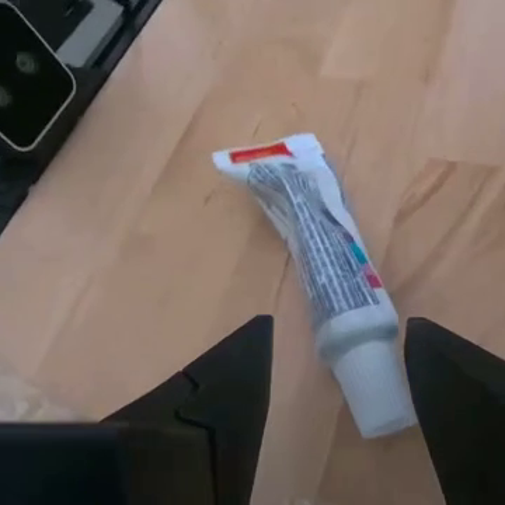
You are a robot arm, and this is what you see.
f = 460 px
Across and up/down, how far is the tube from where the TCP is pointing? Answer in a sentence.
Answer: You point straight at the tube after moving 7mm left and 12mm up.
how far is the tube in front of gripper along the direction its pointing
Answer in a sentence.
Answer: For the fingertips to be even with the tube, the arm must advance 15mm.
